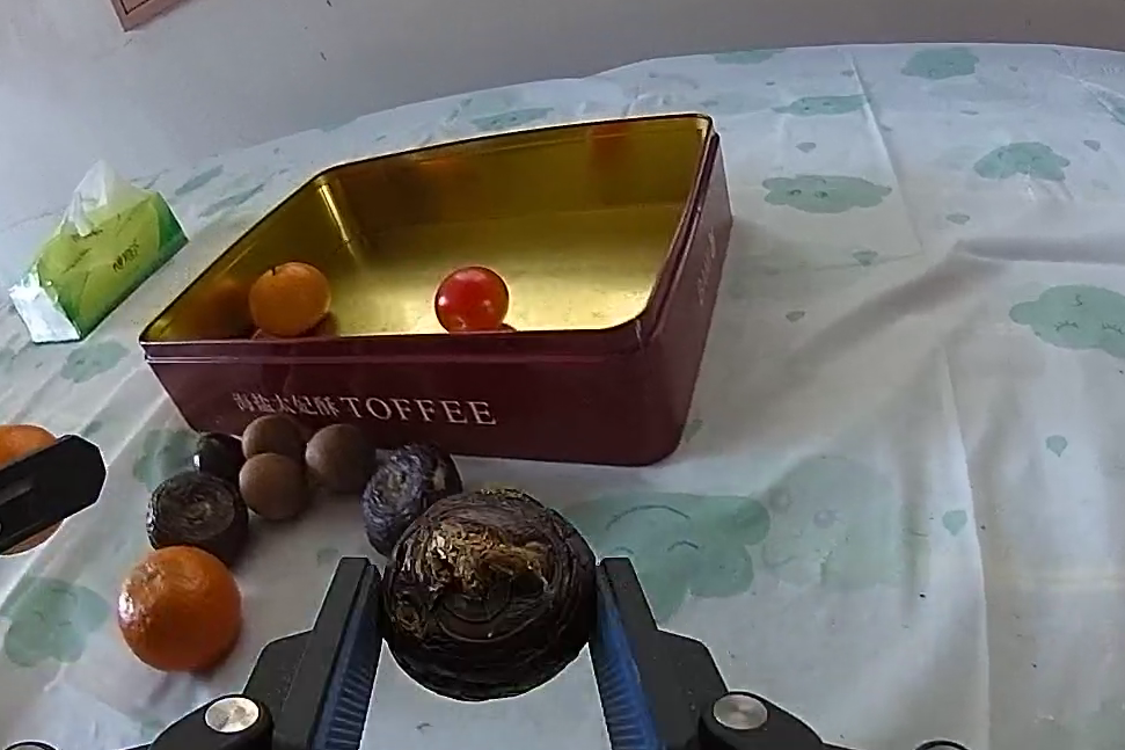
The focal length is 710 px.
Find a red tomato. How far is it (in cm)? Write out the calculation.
Position in the image: (473, 301)
Endpoints: (436, 299), (509, 299)
Apparent size = 509 - 436 = 73 px
Physical size ≈ 3.0 cm
Depth = focal length * physical size / apparent size = 710 * 3.0 / 73 = 29.2 cm
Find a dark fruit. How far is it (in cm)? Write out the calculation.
Position in the image: (486, 599)
Endpoints: (382, 597), (593, 590)
Apparent size = sqrt((593 - 382)^2 + (597 - 590)^2) = 211 px
Physical size ≈ 3.4 cm
Depth = focal length * physical size / apparent size = 710 * 3.4 / 211 = 11.4 cm
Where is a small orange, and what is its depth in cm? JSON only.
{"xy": [176, 610], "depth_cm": 19.4}
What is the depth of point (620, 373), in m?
0.20
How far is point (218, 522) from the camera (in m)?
0.23
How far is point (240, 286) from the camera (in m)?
0.36
